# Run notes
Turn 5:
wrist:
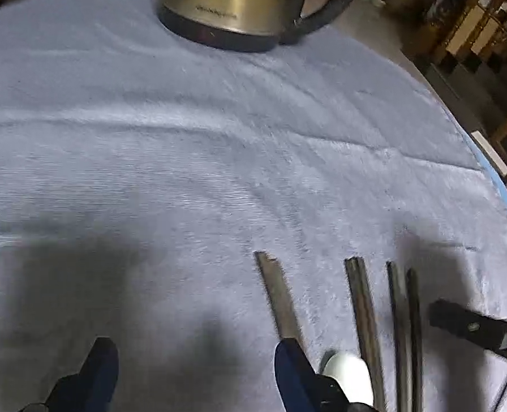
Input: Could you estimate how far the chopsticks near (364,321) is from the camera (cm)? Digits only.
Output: 21.5
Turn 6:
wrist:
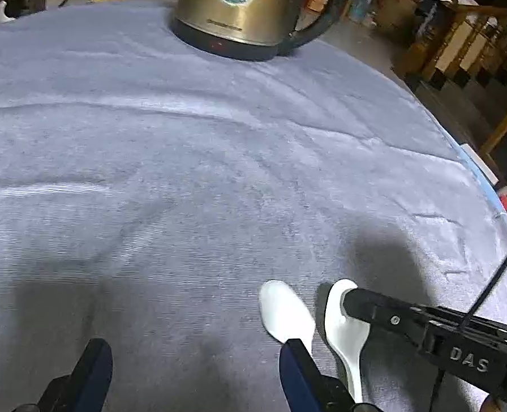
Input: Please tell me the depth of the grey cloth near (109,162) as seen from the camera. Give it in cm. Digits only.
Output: 23.6
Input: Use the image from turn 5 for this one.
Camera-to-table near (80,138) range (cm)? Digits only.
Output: 22.7
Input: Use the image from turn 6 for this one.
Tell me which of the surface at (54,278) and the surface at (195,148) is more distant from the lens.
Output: surface at (195,148)
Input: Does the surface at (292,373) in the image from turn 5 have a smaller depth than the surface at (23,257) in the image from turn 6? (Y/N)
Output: Y
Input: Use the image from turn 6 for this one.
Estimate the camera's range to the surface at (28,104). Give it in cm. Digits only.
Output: 25.3
